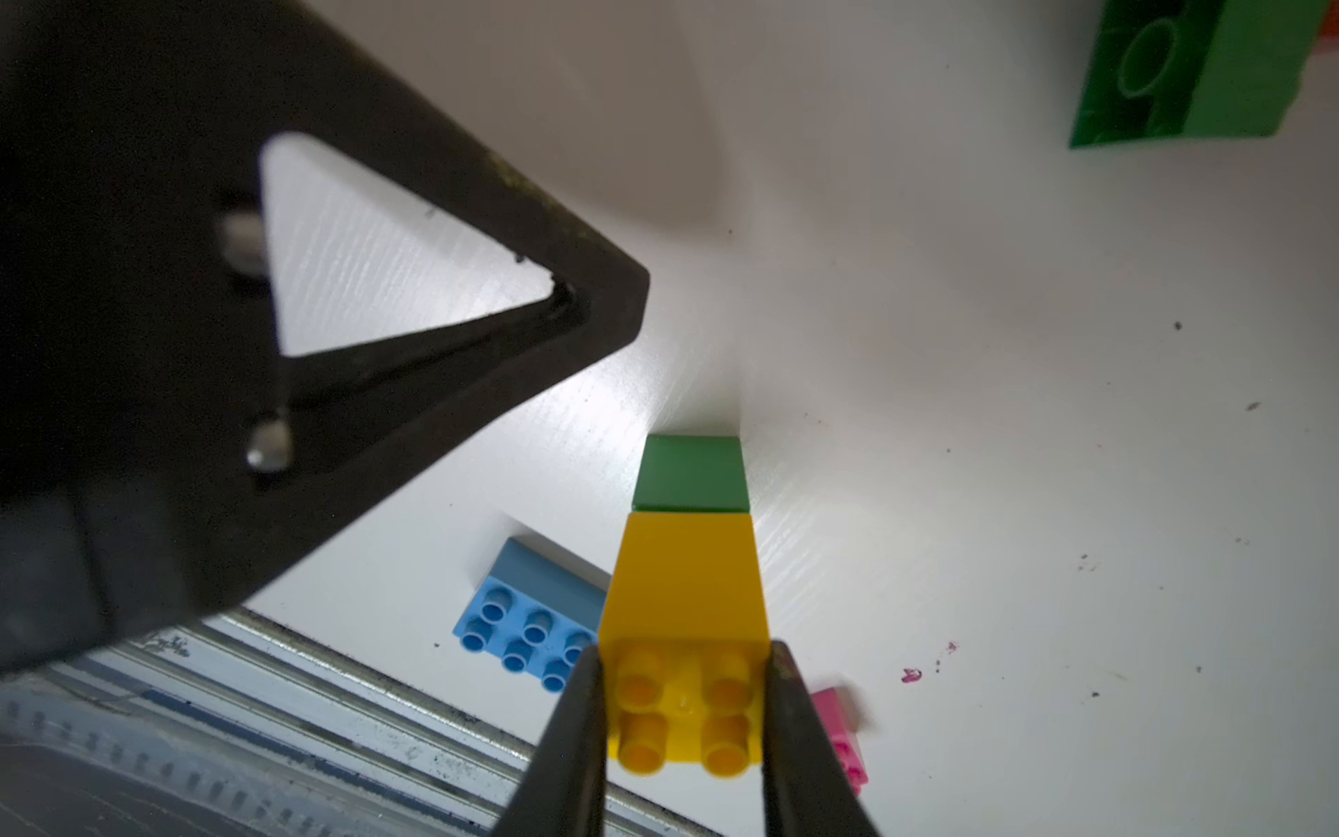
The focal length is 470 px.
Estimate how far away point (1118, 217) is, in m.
0.134
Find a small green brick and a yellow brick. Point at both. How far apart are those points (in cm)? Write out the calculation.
Small green brick: at (690, 478), depth ≈ 13.6 cm
Yellow brick: at (685, 640), depth ≈ 8.5 cm
Difference in the image plane ≈ 2.1 cm
Depth difference = 13.6 - 8.5 = 5.1 cm
Total distance = sqrt(difference in the image plane^2 + depth difference^2) = sqrt(2.1^2 + 5.1^2) = 5.5 cm
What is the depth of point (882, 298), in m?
0.142
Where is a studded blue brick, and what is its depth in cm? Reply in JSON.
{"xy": [532, 614], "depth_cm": 16.5}
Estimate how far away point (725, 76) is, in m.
0.121
